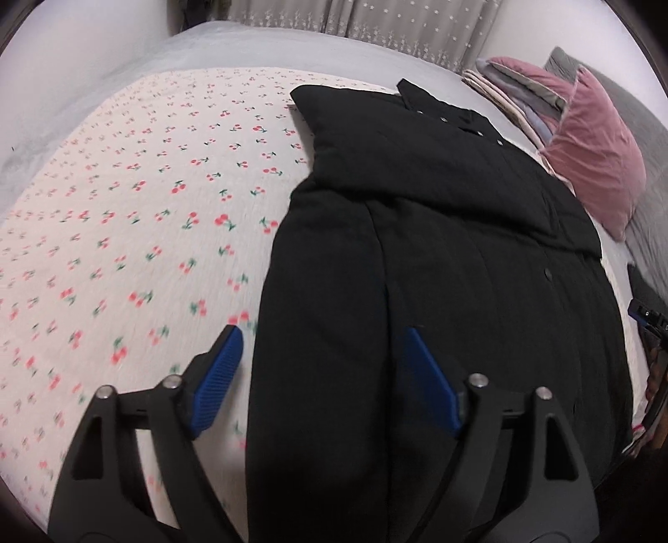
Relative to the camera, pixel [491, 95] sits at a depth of 78 cm.
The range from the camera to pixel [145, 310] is 13 cm.
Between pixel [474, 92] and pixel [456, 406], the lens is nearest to pixel [456, 406].
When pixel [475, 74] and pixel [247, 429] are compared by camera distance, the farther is pixel [475, 74].
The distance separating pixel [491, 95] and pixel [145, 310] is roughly 135 cm.
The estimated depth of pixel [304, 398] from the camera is 11 cm.
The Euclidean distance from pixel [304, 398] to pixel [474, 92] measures 129 cm.
